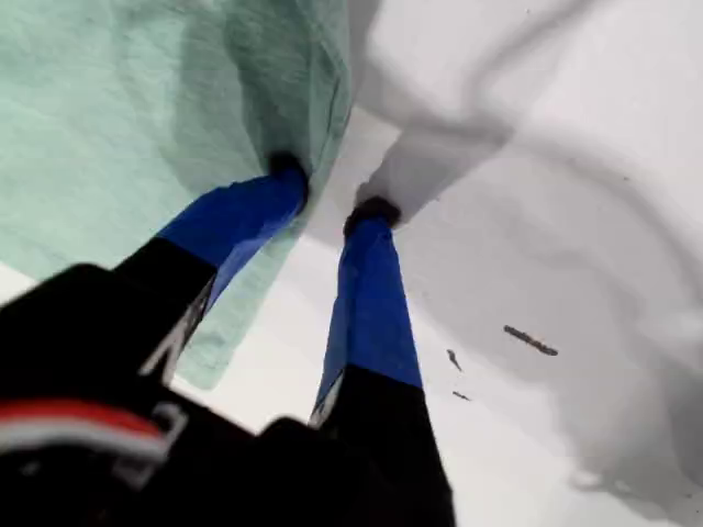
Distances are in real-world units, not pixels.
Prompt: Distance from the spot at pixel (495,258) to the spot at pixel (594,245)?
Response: 0.029 m

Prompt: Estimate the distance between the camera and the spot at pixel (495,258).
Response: 0.172 m

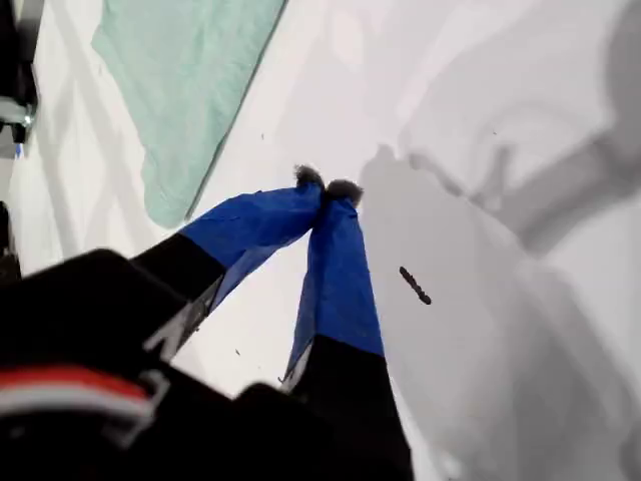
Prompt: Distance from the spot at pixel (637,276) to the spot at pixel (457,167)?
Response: 0.064 m

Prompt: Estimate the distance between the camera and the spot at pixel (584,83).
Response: 0.141 m

